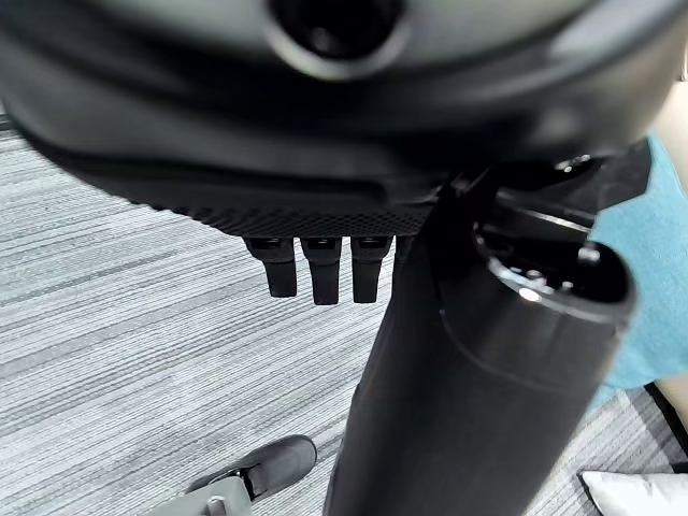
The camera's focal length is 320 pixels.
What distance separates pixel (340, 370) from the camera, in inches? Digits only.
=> 24.3
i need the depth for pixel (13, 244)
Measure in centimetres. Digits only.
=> 52.4
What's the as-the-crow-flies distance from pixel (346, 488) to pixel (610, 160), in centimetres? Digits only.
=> 10.7
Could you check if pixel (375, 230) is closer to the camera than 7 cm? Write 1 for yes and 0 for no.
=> 0
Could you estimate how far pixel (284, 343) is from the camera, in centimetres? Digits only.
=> 60.0
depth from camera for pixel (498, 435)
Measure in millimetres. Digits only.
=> 65
